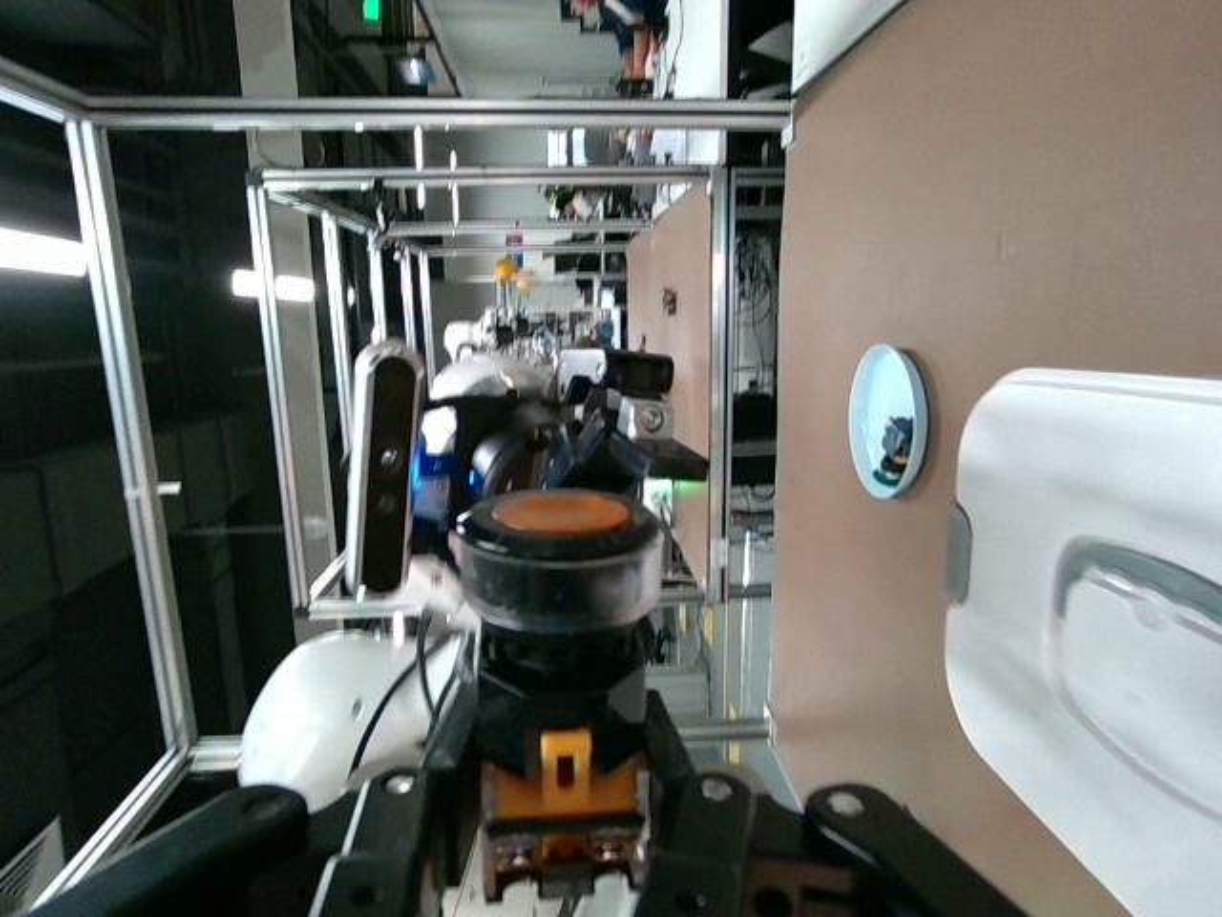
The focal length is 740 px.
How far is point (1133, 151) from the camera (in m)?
0.506
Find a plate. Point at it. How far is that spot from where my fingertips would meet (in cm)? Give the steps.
Where the fingertips would meet: at (567, 730), depth ~ 16.4 cm
Plate: at (888, 405), depth ~ 86.3 cm
Forward = object depth - fingertip depth = 86.3 - 16.4 = 69.9 cm
Right of the fingertips ~ 33.0 cm
Down from the fingertips ~ -12.5 cm
Distance = sqrt(forward**2 + right**2 + down**2) = sqrt(69.9**2 + 33.0**2 + (-12.5)**2) = 78.3 cm
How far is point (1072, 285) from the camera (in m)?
0.571
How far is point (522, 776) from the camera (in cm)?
12.5
